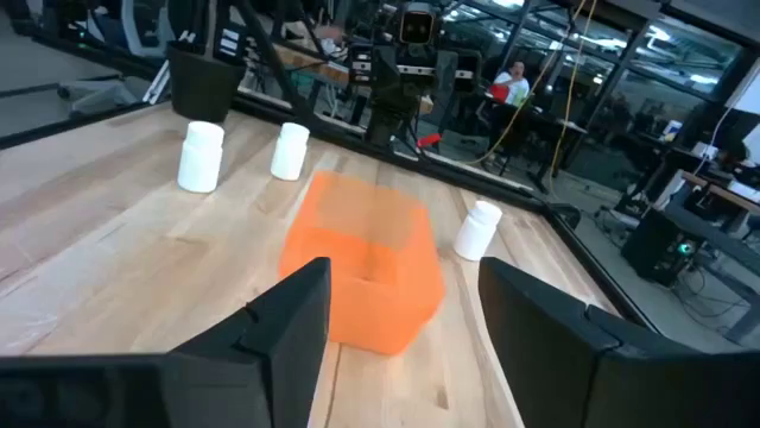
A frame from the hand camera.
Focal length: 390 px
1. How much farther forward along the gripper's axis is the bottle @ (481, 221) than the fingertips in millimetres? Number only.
348
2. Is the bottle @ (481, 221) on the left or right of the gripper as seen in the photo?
right
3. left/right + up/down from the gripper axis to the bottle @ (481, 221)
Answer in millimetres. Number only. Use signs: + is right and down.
[118, 120]
